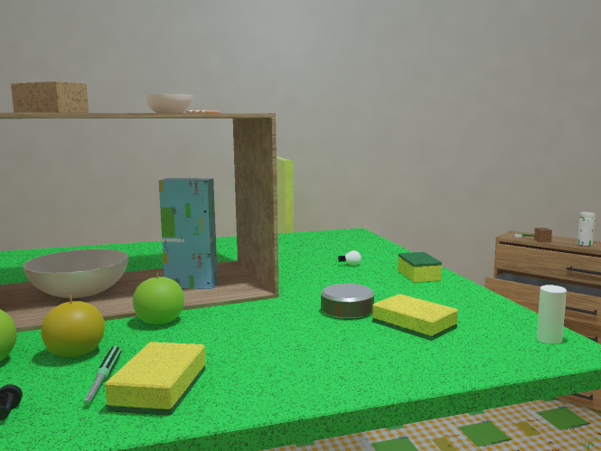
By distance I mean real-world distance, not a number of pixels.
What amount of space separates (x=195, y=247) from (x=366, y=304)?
0.324 m

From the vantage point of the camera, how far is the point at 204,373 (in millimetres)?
670

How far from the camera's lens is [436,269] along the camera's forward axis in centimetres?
102.9

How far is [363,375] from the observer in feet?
2.153

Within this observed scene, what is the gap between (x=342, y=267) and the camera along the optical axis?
3.762ft

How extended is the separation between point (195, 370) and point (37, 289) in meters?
0.497

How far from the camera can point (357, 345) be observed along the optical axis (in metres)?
0.744

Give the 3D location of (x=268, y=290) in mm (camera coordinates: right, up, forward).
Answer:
(-56, -115, 971)

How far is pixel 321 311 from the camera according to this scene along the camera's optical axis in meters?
0.881

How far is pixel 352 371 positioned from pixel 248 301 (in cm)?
31.1

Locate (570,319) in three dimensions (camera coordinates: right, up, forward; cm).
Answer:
(104.9, -36.5, 208.7)

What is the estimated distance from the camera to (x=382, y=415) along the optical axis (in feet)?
1.939

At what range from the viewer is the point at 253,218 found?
1041 mm

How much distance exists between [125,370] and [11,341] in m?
0.191

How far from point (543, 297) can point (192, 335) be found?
491mm

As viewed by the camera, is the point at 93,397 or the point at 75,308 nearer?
the point at 93,397

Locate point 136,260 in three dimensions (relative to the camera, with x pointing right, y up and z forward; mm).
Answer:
(-361, -78, 1222)

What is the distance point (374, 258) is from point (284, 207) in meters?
1.719

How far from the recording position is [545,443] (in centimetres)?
196.3
